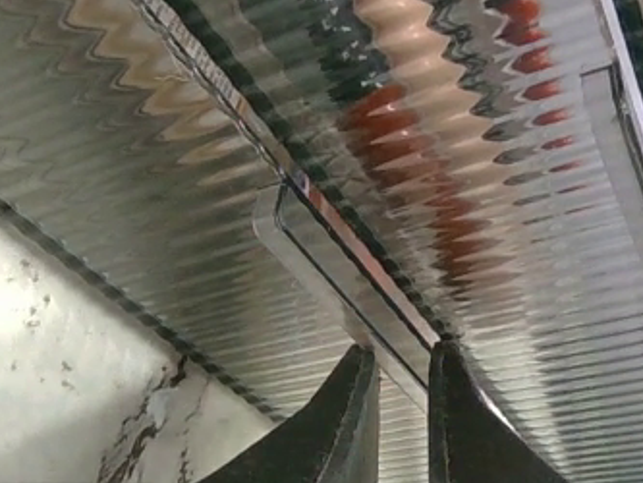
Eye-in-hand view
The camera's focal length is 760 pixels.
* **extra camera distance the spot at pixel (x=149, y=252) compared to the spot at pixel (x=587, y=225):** 0.025m.
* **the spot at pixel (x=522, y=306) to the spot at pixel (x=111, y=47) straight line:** 0.081m.
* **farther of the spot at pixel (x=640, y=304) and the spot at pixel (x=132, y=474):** The spot at pixel (x=132, y=474).
